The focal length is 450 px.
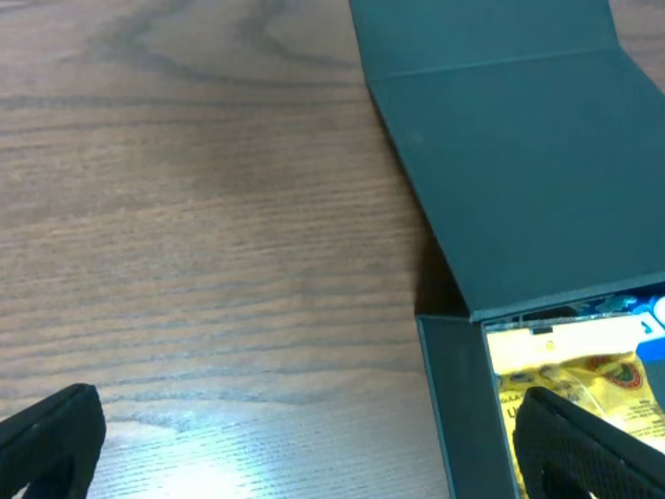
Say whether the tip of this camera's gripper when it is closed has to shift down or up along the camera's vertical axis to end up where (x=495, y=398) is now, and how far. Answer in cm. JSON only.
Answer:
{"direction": "down", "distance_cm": 3.8}

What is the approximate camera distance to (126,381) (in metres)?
0.268

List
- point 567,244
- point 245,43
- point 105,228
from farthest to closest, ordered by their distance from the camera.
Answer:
point 245,43 → point 105,228 → point 567,244

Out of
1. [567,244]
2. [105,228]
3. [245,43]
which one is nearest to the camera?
[567,244]

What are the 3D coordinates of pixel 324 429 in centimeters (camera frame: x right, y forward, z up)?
(-0.5, 28.5, -11.4)

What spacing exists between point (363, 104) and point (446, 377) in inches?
7.35

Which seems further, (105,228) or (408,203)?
(408,203)

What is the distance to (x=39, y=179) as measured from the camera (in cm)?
27.1

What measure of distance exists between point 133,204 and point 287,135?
4.32 inches

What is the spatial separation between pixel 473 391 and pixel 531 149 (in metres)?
0.151

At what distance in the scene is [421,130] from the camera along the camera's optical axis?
0.288 meters

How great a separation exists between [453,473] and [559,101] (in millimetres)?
254

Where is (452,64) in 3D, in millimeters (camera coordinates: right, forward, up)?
(84, 323, 131)

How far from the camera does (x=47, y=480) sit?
0.079 m

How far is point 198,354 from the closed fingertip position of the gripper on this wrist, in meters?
0.200

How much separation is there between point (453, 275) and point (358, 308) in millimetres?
83

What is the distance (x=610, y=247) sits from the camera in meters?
0.247

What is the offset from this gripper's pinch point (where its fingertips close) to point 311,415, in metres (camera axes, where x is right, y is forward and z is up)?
(-0.007, 0.190, -0.071)

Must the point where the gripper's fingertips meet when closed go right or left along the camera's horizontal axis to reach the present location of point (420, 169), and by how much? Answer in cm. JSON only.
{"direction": "right", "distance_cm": 5.8}

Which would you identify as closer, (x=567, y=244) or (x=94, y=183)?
(x=567, y=244)

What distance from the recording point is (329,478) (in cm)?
28.3

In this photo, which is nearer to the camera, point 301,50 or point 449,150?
point 449,150

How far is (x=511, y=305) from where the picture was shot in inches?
8.86

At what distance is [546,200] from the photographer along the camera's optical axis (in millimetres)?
263

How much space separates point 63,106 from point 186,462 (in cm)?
23.8

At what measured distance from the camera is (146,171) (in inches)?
11.12

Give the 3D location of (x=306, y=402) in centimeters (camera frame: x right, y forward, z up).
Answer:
(-1.7, 28.5, -9.7)
